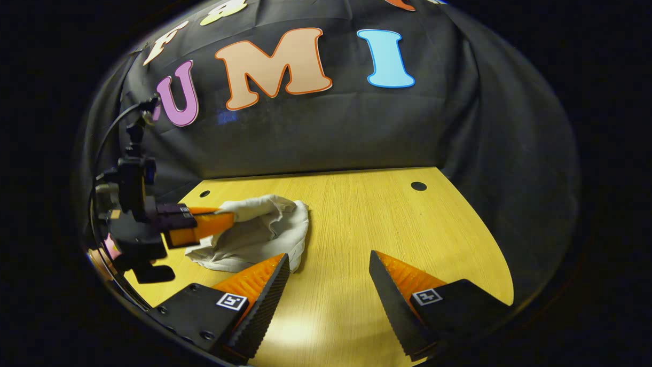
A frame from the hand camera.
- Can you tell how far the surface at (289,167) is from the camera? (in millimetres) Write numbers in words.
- Six hundred fifty-nine millimetres.
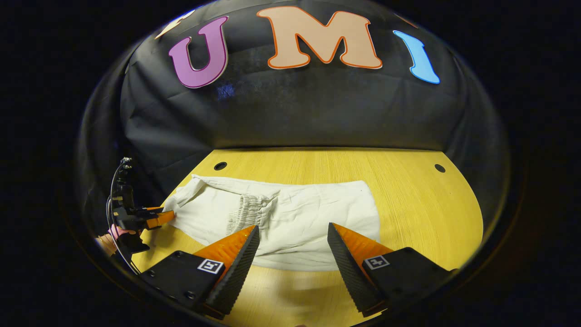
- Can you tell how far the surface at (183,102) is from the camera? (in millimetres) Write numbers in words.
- Four hundred twenty-six millimetres.
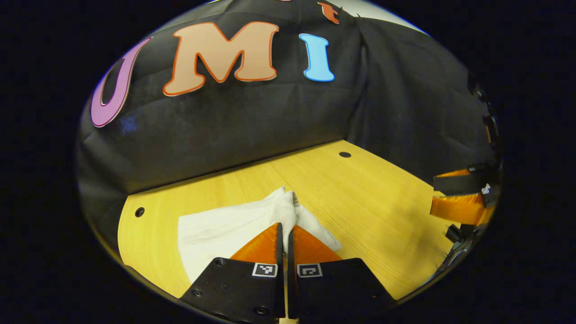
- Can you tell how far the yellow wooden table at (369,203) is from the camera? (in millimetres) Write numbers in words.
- Three hundred nine millimetres.
